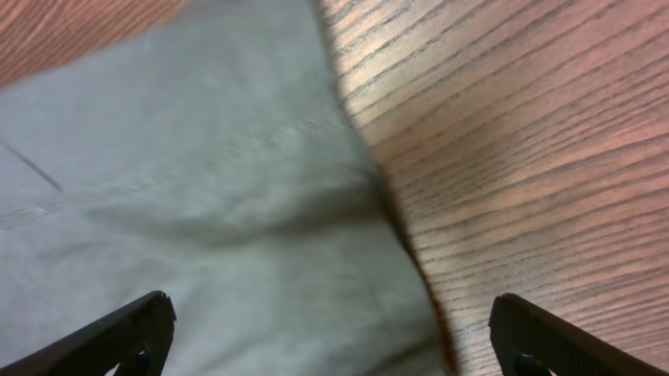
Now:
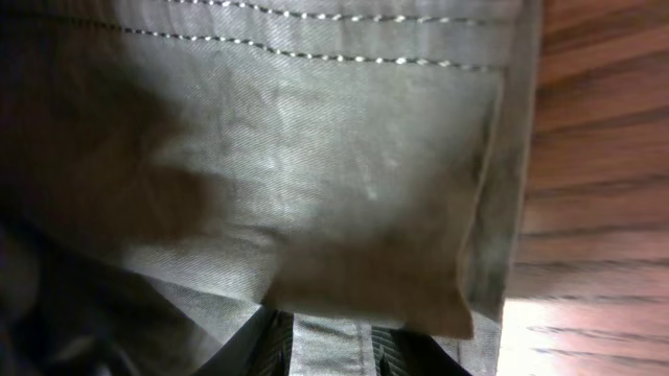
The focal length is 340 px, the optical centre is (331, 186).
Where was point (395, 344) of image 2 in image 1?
on the gripper
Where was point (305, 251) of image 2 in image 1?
[201, 214]
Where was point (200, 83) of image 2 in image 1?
[140, 145]
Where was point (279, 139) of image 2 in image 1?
[179, 161]
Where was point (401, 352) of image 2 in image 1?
on the gripper
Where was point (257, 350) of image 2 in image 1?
on the gripper
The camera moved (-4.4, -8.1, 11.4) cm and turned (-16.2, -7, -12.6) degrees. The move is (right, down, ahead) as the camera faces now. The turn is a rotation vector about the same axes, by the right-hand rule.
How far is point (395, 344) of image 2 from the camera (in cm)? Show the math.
Match in image 1: it moves with the camera, so can't triangulate
Depth by eye ≈ 6.6 cm
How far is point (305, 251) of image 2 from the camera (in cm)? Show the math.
Match in image 1: (201, 214)
Lens distortion: small
Without the rotation = (201, 214) rotated by (16.2, 7, 12.6) degrees = (251, 94)
Disparity in y = 94 - 251 = -157 px
Pixels from centre = 94 - 186 = -92 px
Depth = (focal length × move down - pixels from centre × move ahead) / disparity = (340 × (-8.1) - (-92) × 11.4) / (-157) = (-2754 - (-1048.8)) / (-157) = -1705.2 / (-157) = 10.9 cm
